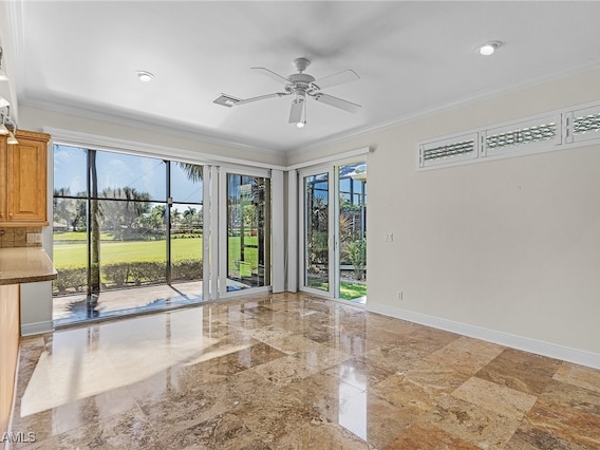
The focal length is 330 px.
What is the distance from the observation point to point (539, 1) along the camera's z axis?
7.16 ft

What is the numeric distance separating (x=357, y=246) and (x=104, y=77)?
4.15m

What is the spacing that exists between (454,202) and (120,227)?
19.4ft

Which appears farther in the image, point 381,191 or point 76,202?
point 76,202

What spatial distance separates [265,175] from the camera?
6.23 meters

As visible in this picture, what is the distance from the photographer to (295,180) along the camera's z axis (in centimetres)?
637

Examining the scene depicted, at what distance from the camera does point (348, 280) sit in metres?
5.75

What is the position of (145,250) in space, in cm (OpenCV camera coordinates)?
(-320, 54, 679)

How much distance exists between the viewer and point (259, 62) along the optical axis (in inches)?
116

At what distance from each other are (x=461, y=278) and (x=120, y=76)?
4314 millimetres

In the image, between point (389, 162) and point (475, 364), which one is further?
point (389, 162)

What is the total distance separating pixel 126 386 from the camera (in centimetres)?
264

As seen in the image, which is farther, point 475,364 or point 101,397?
point 475,364

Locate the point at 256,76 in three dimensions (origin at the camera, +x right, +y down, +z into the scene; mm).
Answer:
(-431, -1461, 3228)

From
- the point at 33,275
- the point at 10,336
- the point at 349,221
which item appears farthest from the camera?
the point at 349,221

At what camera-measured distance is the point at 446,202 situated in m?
4.07

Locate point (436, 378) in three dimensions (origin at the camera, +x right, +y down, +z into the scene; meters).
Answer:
(1.16, 1.30, 2.77)

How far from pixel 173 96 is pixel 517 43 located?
11.1 feet

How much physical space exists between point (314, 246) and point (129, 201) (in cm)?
373

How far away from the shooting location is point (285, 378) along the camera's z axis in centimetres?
277

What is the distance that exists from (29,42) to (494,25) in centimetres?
365

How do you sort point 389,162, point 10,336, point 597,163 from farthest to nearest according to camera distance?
point 389,162, point 597,163, point 10,336

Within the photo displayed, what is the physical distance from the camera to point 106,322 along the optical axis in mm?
4383
